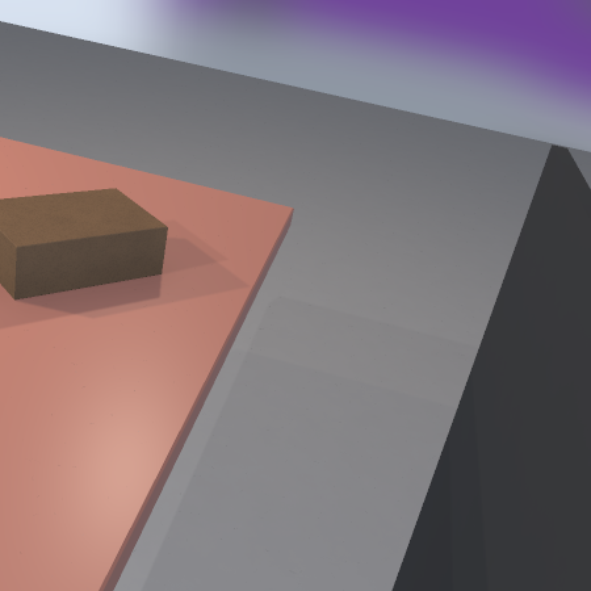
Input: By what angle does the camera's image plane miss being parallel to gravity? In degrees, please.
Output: 26
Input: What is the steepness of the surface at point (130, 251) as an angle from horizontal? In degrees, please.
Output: 90
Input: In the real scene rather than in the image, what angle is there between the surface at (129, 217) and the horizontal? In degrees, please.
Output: 0
